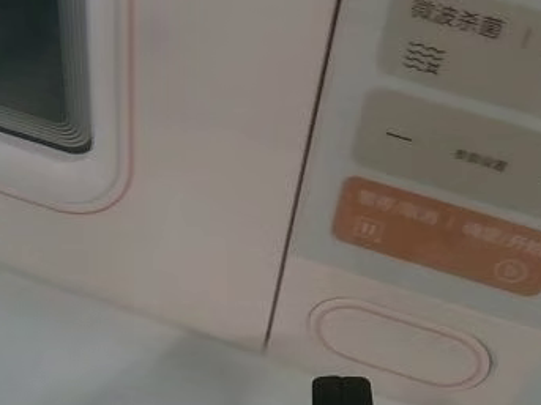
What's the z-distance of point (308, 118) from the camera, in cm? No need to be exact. about 15 cm
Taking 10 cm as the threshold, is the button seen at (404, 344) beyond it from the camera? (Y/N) Y
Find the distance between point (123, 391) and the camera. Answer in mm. about 214 mm
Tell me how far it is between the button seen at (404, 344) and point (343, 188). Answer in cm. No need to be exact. about 6 cm
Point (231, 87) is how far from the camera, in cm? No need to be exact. about 15 cm
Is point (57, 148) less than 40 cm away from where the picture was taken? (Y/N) Y
